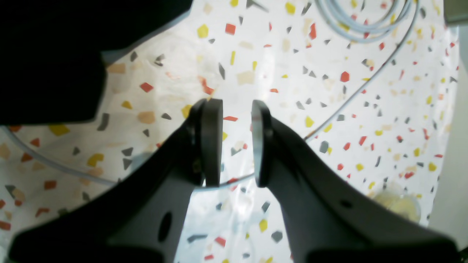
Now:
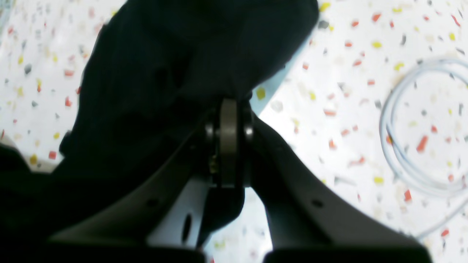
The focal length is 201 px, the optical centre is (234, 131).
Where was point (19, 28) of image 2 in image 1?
out of view
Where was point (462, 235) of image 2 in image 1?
[350, 74]
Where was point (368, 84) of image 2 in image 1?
out of view
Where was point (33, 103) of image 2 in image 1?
out of view
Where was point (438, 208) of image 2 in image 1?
[336, 47]
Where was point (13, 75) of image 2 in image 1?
out of view
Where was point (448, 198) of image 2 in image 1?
[344, 38]
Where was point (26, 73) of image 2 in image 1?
out of view
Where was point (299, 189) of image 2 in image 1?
on the gripper
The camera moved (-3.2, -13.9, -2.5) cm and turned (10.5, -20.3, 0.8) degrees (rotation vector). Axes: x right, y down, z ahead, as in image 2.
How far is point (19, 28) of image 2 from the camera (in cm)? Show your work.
Same point in image 1: out of view, so can't triangulate
Estimated depth ≈ 24.2 cm
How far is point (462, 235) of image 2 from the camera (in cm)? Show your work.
Same point in image 1: (350, 74)
Lens distortion: too large to triangulate
Estimated depth ≈ 20.2 cm
